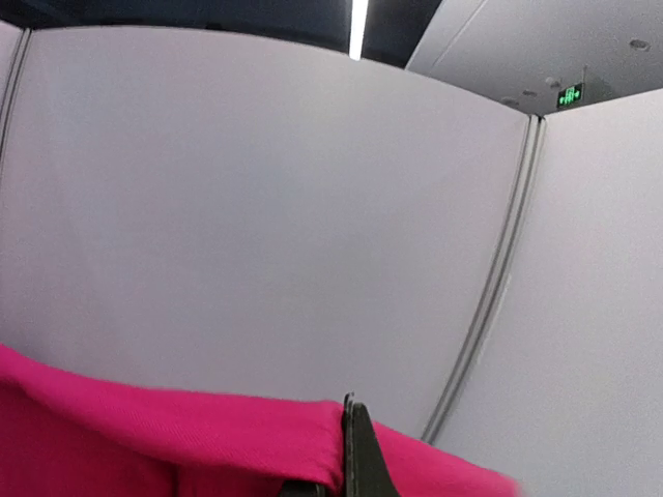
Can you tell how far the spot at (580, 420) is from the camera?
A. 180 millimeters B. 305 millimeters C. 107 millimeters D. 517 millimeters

B

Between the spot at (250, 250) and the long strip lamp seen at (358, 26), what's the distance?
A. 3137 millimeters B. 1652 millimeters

A

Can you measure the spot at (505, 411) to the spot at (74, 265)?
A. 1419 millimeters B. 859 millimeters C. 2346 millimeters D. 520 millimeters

B

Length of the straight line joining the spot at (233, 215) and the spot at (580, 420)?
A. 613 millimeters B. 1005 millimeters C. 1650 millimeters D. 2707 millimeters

A

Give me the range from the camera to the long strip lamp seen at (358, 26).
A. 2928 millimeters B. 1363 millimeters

A

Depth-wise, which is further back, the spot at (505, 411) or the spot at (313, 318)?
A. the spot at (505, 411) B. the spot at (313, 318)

B

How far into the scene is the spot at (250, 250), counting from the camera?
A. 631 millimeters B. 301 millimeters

A

